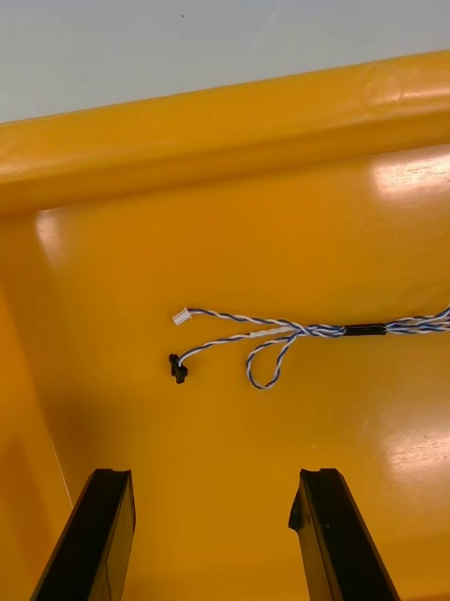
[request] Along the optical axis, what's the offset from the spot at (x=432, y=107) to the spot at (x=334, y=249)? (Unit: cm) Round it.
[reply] 7 centimeters
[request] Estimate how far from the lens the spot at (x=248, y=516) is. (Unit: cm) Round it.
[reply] 21 centimeters
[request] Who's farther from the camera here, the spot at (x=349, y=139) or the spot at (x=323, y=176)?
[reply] the spot at (x=323, y=176)
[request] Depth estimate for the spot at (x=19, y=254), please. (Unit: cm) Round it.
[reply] 17 centimeters
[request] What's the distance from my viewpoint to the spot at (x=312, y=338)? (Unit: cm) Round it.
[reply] 18 centimeters
